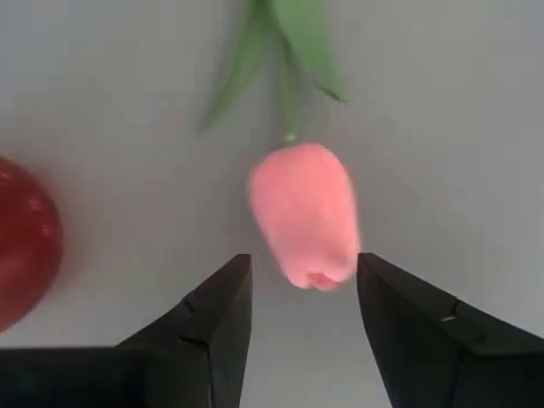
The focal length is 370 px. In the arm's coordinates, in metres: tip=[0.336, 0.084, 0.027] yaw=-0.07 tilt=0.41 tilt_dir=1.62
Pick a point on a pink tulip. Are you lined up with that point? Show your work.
Pink tulip: at (304, 215)
Going straight down, the gripper lands at: (304, 266)
Gap right in the image ≈ 0.000 m
Gap up in the image ≈ 0.015 m
Image right, in the arm's axes = (cos(yaw), sin(yaw)) = (cos(-0.07), sin(-0.07)) = (0.998, -0.070)
Image up, in the arm's axes = (-sin(yaw), cos(yaw)) = (0.070, 0.998)
Move = gap right × image right + gap up × image up = 0.000 × (0.998, -0.070) + 0.015 × (0.070, 0.998) = (0.001, 0.015) m
Goal = tip + move = (0.336, 0.084) + (0.001, 0.015) = (0.337, 0.099) m
Distance to move = √(0.001² + 0.015²) = 0.015 m
Lined up (within 0.02 m)? 0.015 < 0.02, so yes
